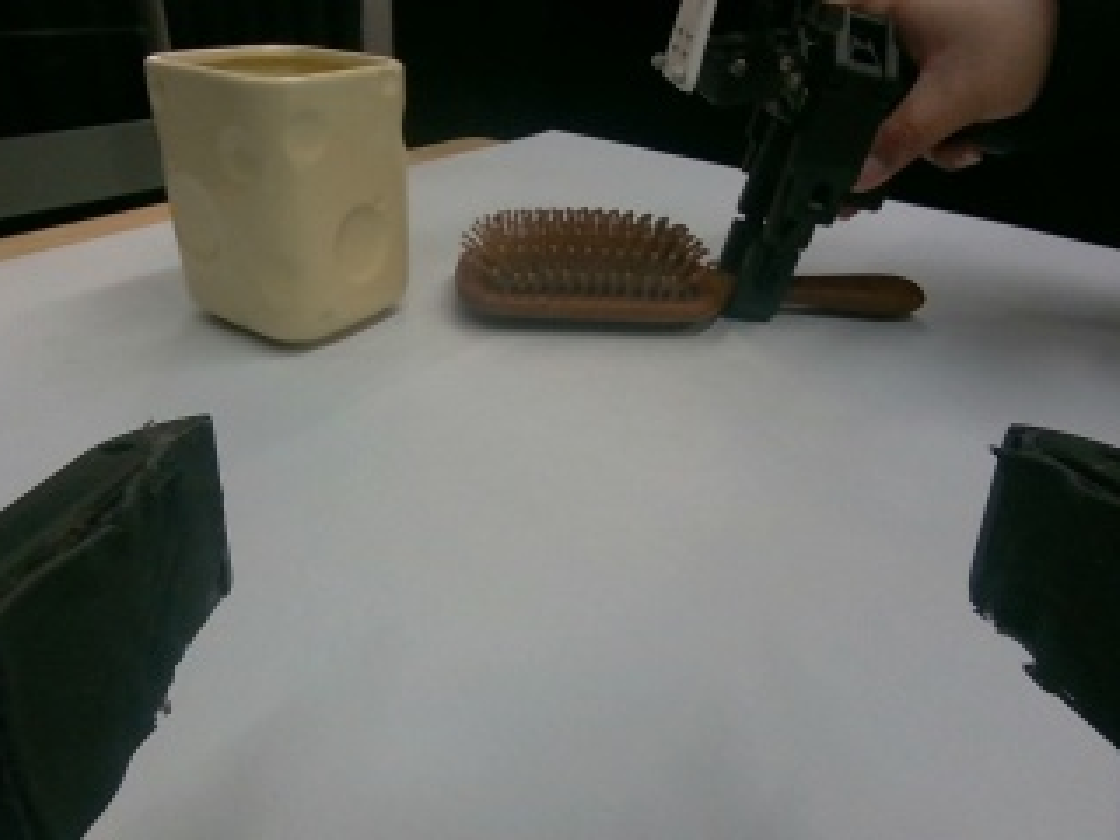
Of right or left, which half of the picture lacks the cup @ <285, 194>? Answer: right
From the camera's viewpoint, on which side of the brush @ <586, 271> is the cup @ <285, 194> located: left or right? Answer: left
